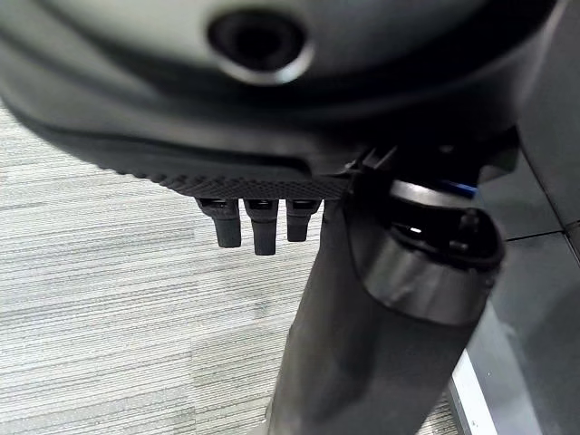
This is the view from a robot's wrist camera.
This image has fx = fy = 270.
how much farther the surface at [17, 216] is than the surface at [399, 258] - 55.4 cm.
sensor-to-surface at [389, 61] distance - 4.7 cm.
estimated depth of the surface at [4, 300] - 55.2 cm.
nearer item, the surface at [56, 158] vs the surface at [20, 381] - The surface at [20, 381].
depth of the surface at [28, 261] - 58.2 cm.
